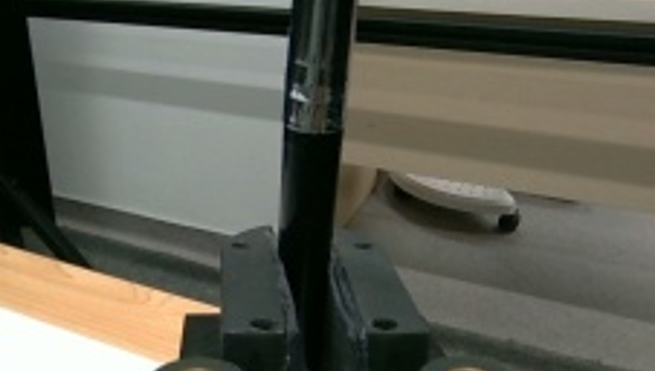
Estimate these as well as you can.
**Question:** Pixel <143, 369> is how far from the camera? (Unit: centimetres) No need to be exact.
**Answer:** 39 cm

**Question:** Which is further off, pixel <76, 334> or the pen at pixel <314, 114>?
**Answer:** pixel <76, 334>

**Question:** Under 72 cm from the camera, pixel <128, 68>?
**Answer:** no

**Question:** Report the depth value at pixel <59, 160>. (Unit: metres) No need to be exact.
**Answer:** 1.79 m

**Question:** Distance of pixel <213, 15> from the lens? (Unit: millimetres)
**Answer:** 1093 mm

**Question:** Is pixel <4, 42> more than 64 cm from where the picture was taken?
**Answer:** yes

